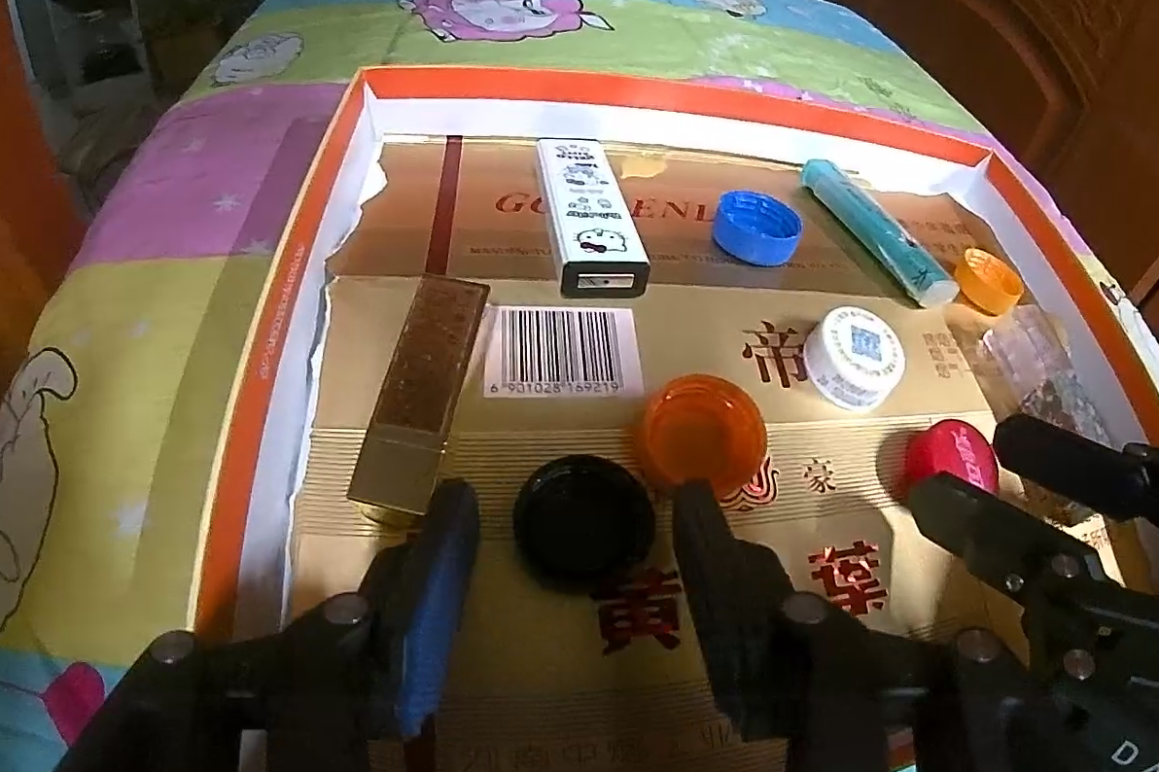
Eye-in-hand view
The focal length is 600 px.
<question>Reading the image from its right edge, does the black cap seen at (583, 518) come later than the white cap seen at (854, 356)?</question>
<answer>yes</answer>
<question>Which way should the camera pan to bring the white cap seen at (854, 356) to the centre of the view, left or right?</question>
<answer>right</answer>
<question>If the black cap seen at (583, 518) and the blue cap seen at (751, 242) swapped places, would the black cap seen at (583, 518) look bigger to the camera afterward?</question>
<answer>no</answer>
